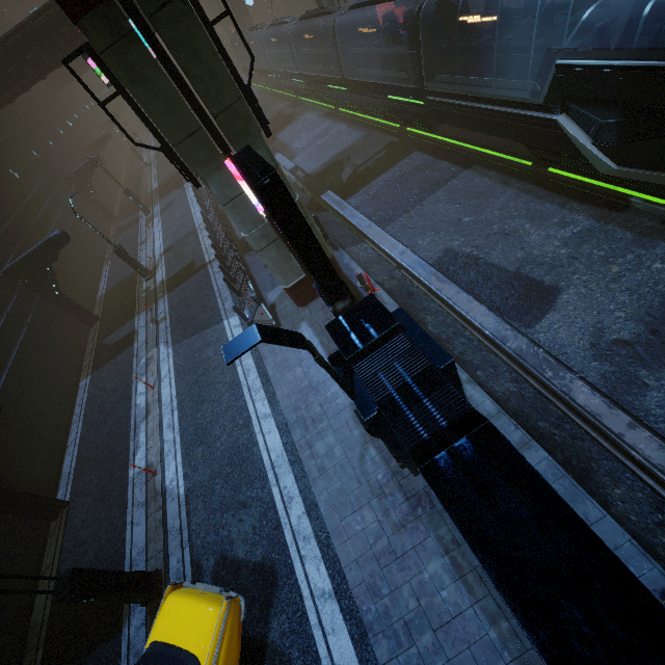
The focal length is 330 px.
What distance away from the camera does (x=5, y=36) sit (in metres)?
19.0

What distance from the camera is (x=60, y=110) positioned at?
40.6 metres

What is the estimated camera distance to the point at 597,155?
9711 mm

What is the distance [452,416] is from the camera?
4676mm

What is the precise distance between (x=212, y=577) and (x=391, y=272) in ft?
37.2

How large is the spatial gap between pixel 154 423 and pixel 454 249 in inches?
526

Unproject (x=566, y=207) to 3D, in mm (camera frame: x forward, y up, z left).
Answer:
(11758, 4428, -8286)

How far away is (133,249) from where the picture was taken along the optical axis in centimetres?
2573

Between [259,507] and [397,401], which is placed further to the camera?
[259,507]

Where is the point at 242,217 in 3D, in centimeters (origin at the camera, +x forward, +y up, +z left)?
(1005, 347, 272)

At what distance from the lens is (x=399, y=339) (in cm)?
582

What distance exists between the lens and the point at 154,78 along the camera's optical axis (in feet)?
24.4

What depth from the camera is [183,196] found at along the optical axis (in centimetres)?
2817

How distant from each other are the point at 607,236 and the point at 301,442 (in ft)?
37.3

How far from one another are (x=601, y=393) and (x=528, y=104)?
9314 mm

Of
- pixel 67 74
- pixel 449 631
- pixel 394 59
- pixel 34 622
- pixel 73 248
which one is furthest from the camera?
pixel 67 74

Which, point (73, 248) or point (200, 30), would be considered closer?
point (200, 30)

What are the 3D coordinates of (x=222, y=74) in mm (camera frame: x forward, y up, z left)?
(7855, 6100, 2590)

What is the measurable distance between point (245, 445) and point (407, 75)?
61.3 ft

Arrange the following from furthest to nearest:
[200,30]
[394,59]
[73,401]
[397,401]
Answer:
[394,59] > [73,401] > [200,30] > [397,401]

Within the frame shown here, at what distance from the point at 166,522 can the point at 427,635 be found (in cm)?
776

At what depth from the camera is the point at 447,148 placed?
56.5 ft
